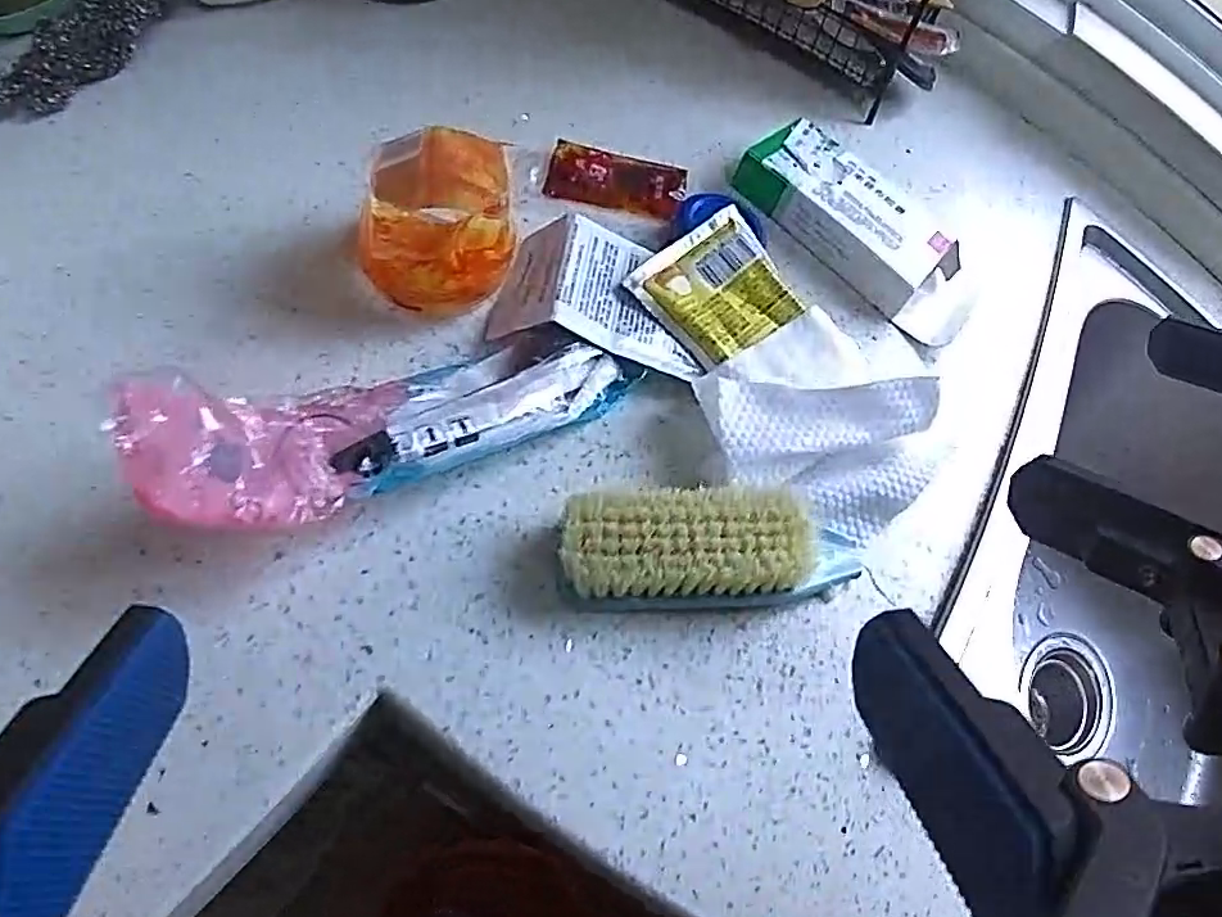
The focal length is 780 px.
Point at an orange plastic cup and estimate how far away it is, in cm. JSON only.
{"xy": [435, 224], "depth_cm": 27.5}
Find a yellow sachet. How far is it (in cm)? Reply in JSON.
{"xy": [728, 288], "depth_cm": 31.9}
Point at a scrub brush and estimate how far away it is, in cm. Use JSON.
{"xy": [689, 545], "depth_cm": 24.9}
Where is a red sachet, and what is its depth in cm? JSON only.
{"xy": [612, 176], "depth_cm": 36.9}
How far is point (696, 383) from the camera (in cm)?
28.9
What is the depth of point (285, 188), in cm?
35.0
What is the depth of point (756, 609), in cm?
26.6
